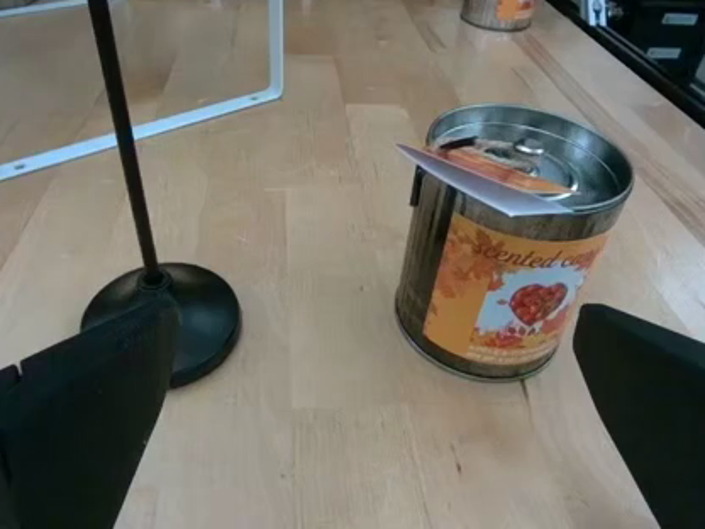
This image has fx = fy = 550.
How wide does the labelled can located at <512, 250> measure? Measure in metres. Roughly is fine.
0.07 m wide.
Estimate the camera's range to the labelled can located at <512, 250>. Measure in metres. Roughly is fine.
Its depth is about 0.19 m.
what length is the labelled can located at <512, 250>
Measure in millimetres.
I'd put the labelled can located at <512, 250> at 112 mm.
